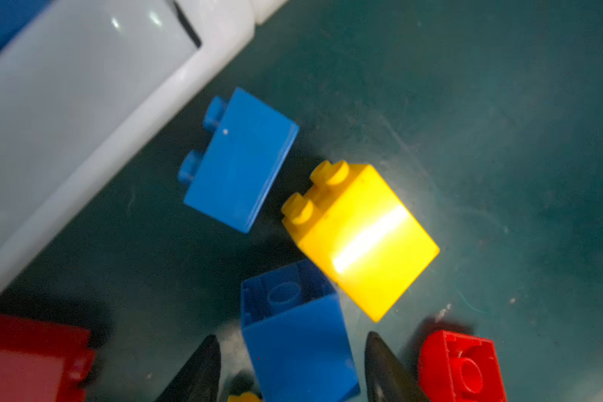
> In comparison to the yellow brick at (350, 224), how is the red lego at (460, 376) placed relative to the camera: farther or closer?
Farther
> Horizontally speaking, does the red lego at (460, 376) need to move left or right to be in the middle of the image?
Left
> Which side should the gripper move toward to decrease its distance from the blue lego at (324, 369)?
Right
